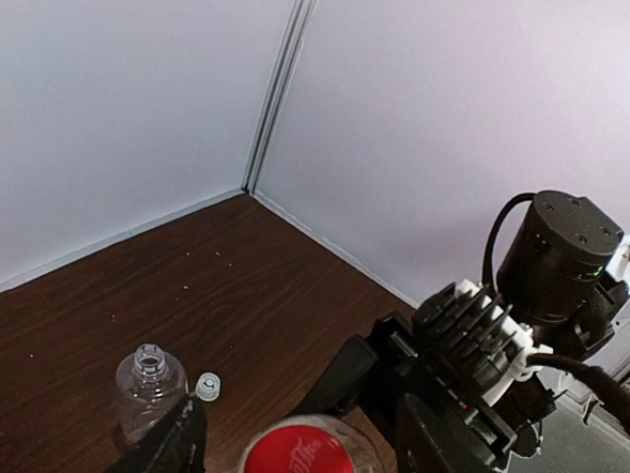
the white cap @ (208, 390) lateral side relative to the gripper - Left
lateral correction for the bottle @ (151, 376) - Left
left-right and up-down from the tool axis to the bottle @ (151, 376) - 13.4 centimeters left; 15.4 centimeters down
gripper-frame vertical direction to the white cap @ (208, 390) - Down
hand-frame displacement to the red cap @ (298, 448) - 0.1 centimeters left; 4.8 centimeters down; 1.6 centimeters forward
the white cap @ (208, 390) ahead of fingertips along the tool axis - 23.9 centimeters
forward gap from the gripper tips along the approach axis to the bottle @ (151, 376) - 14.3 centimeters
